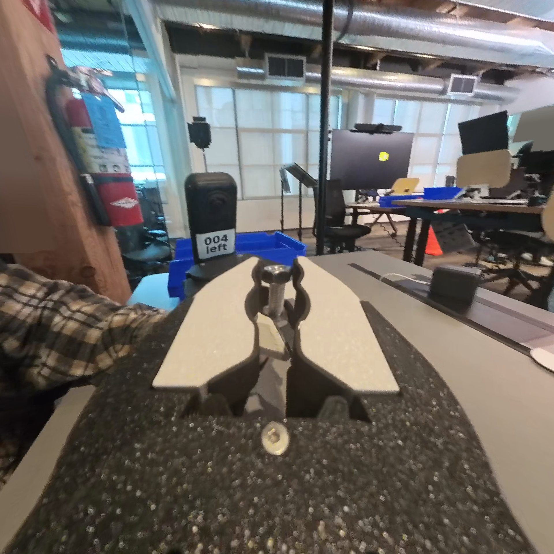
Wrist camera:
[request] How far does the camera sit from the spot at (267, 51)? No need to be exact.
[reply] About 371cm
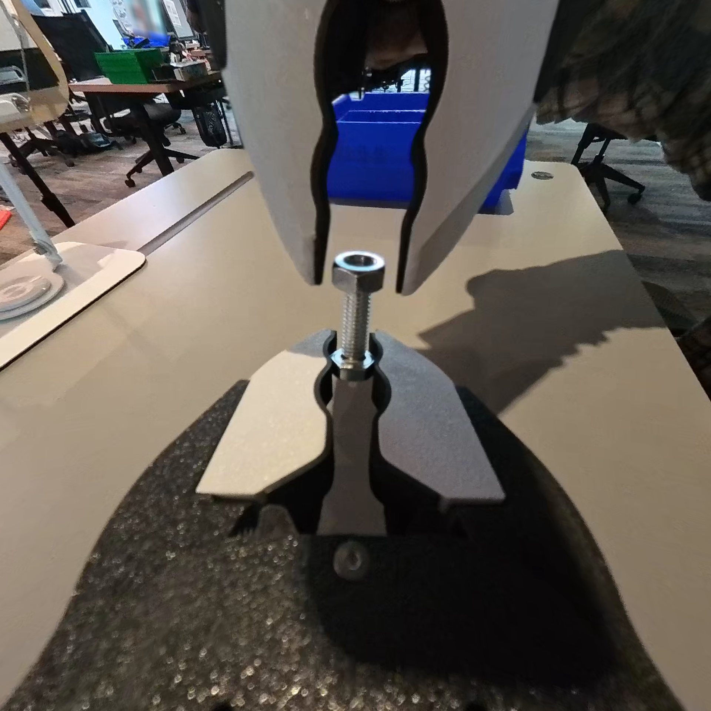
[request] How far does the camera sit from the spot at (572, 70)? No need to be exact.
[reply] About 18cm
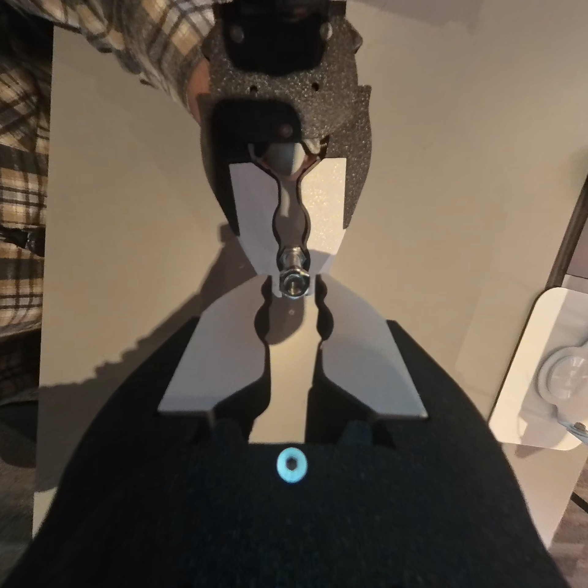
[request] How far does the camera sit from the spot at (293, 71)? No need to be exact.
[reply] About 12cm
